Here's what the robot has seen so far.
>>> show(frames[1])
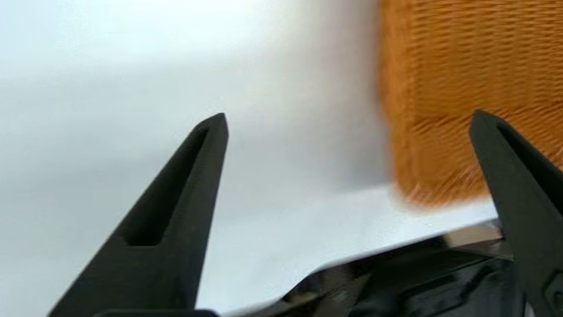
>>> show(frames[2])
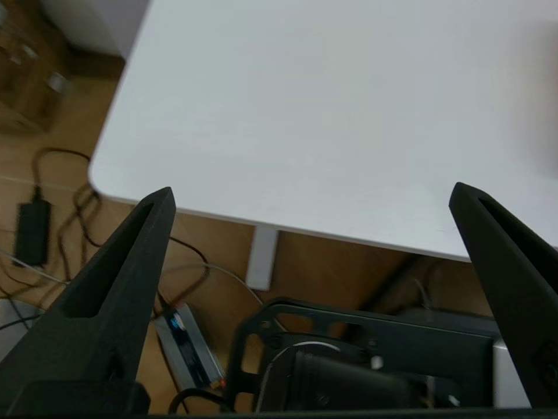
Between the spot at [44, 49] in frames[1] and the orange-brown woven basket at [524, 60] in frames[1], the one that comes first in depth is the spot at [44, 49] in frames[1].
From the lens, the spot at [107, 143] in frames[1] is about 28.4 cm away.
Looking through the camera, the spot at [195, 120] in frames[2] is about 39.5 cm away.
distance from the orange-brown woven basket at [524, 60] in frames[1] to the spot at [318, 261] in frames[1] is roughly 26.5 cm
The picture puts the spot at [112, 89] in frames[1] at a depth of 27.2 cm.
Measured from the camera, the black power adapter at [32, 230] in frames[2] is 93.8 cm away.
